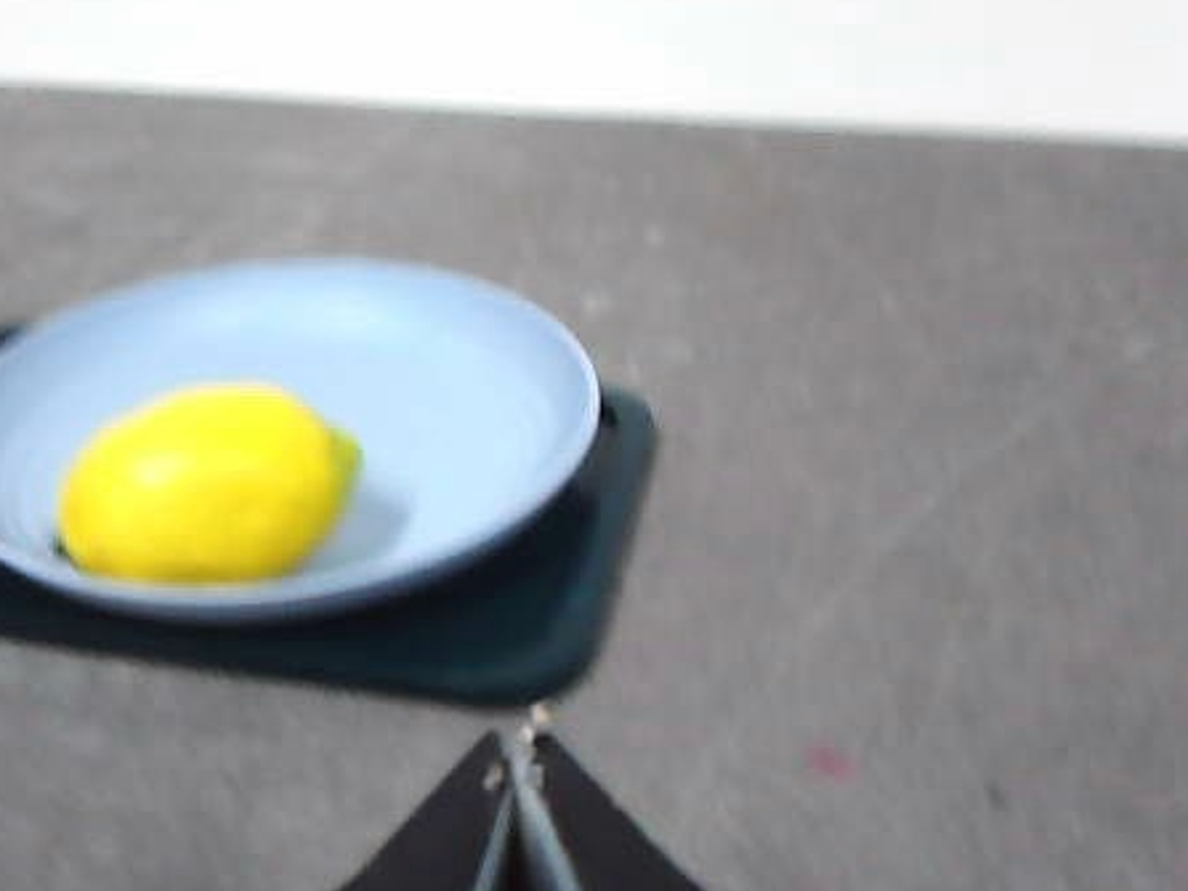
Query: Estimate the distance that separates the plate near (442, 392) and the lemon near (200, 482).
Result: 12.8 centimeters
Query: How broad is the lemon?
Result: 7.4 centimeters
Query: Work out which of the lemon and the plate is closer to the camera.
Result: the lemon
Query: distance camera the black tray
Result: 32.5 centimeters
